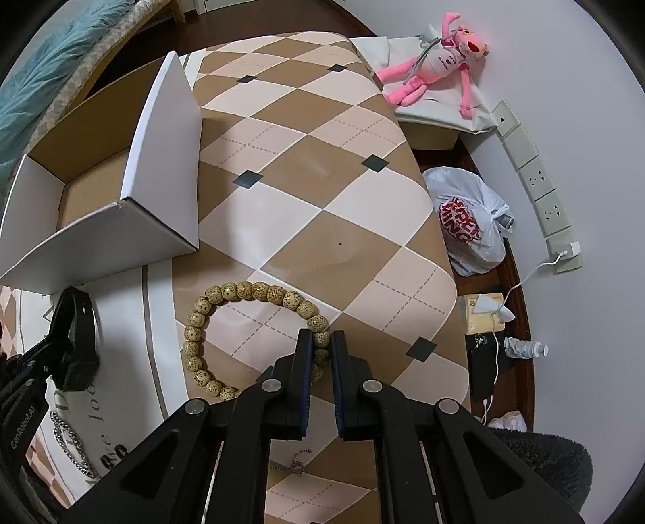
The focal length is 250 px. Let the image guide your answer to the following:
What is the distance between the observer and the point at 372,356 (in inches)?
5.00

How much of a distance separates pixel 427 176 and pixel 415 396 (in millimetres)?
587

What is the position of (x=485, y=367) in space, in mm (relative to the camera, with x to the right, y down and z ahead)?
(442, 250, 524)

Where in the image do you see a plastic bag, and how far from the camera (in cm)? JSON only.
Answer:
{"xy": [472, 226], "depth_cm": 43.3}

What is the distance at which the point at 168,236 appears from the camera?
10.5cm

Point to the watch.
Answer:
(79, 335)

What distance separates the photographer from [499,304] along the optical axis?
46.2 centimetres

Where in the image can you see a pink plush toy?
(435, 65)

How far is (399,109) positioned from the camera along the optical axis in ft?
1.519

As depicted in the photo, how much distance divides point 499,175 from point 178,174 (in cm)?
71.6

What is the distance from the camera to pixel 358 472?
112mm

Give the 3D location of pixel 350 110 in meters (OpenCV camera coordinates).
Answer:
(0.023, -0.125, 0.160)

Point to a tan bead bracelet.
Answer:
[242,290]

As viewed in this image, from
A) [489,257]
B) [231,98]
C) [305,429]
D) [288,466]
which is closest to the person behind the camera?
[305,429]

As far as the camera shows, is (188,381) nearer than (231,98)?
Yes

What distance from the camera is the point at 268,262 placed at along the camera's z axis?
135mm

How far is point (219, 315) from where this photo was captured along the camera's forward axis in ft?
0.419

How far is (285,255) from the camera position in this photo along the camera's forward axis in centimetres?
13.6

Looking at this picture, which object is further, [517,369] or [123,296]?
[517,369]

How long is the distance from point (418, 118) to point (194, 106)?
0.531 meters

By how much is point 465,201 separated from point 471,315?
0.259 meters
